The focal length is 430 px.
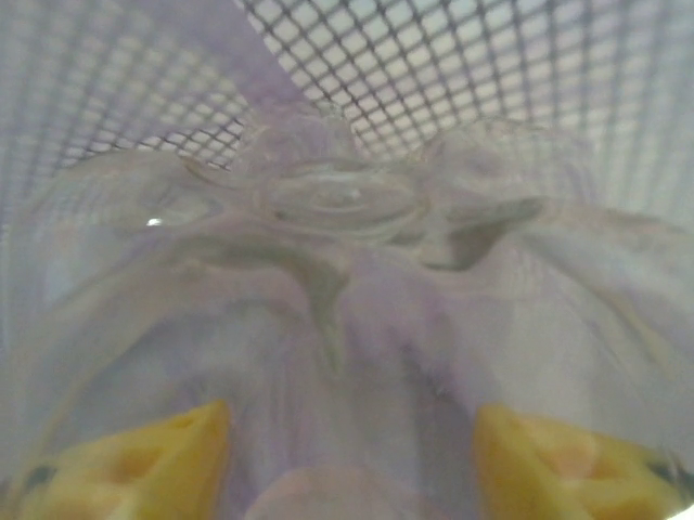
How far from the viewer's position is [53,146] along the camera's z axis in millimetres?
217

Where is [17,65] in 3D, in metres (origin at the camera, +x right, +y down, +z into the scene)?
(-0.169, -0.103, 0.221)

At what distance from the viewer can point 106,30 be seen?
0.23 m

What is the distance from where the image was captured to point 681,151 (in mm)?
278

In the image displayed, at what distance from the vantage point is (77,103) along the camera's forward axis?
223 mm

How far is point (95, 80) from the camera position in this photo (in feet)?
0.74

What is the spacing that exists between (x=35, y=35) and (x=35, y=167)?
0.245ft

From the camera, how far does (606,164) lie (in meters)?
0.27

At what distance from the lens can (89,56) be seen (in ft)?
0.75

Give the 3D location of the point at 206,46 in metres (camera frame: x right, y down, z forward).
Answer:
(-0.076, -0.123, 0.240)

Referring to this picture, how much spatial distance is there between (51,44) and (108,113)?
49 mm

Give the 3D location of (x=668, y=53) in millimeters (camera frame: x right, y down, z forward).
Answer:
(226, -143, 291)

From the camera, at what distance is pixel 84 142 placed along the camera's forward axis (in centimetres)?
22.0

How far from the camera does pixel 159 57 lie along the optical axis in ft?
0.77
